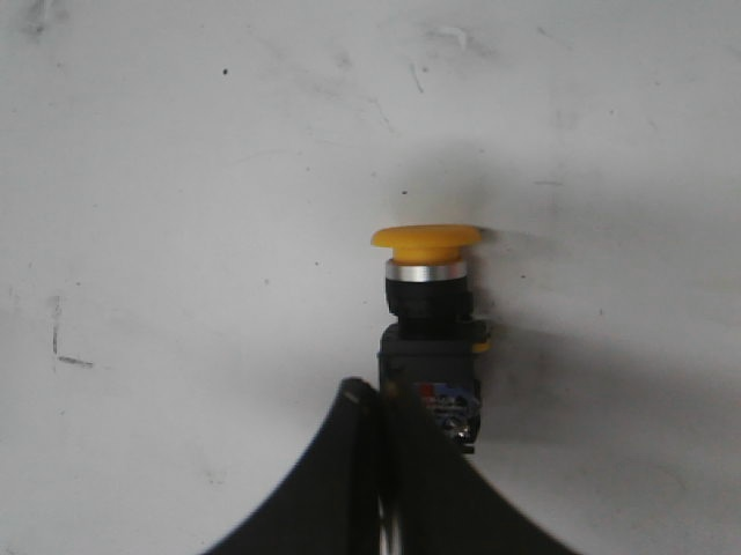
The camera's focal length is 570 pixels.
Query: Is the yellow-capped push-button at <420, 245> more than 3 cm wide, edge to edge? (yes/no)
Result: no
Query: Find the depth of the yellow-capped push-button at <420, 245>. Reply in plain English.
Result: Somewhere near 18.9 cm.
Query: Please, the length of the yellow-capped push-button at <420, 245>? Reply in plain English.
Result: Roughly 3.3 cm at its longest.
